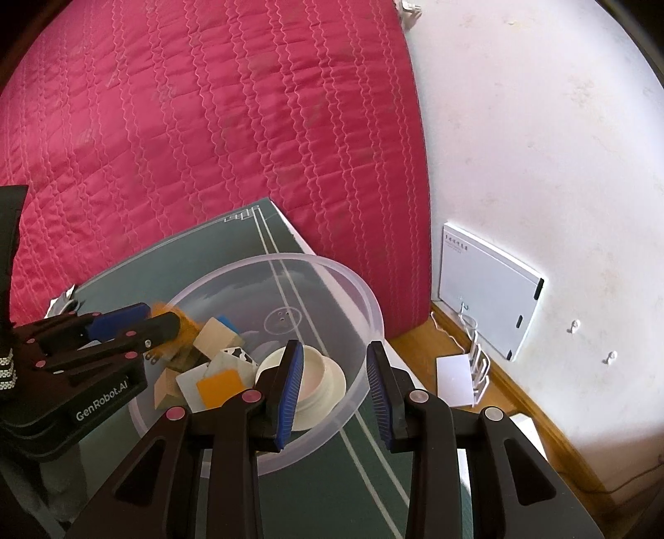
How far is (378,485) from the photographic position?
11.1 cm

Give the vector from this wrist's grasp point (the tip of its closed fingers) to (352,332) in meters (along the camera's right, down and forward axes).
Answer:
(0.016, 0.008, 0.083)

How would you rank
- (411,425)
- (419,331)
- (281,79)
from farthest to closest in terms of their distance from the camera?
(419,331) → (281,79) → (411,425)

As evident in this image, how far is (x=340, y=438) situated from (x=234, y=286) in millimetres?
198

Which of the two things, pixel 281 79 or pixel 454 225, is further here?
pixel 454 225

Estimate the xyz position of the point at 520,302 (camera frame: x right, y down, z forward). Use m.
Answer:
(0.512, 0.061, 0.561)

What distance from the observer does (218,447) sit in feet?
0.171

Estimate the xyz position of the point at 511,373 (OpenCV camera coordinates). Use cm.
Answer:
(60.2, 31.3, 66.6)

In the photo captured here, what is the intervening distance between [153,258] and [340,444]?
0.521m

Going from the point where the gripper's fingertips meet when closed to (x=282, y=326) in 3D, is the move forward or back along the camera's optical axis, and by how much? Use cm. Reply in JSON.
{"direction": "forward", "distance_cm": 10.0}

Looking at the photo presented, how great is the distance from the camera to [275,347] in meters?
0.206

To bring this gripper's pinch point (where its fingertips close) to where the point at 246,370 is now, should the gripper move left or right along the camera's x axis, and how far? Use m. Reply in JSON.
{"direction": "left", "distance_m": 0.058}

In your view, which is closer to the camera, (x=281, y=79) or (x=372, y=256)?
(x=281, y=79)

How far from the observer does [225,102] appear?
17.67 inches

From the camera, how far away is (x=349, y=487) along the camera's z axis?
0.370 ft

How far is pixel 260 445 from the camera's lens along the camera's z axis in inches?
2.49

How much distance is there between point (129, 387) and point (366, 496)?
13.5cm

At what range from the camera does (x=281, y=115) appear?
514 millimetres

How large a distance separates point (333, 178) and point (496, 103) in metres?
0.479

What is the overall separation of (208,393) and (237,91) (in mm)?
615

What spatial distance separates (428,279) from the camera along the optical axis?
0.960 metres

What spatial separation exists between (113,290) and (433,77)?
96.3 cm

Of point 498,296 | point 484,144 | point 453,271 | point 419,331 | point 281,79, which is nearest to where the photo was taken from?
point 281,79

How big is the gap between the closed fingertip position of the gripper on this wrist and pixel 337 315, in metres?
0.103

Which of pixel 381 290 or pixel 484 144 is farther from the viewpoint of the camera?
pixel 381 290

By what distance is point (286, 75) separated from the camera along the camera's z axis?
463 mm

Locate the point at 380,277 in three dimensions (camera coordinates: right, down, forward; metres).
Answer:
(0.160, -0.011, 0.843)
